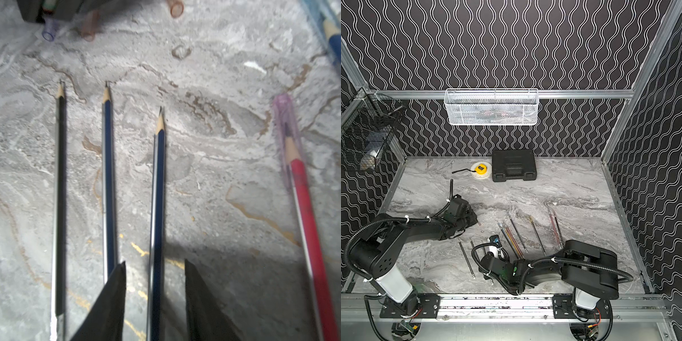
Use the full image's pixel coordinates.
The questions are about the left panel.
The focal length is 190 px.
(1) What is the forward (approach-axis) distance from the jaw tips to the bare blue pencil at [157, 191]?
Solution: 0.035 m.
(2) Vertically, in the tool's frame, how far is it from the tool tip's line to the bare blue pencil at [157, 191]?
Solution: Up: 0.023 m.
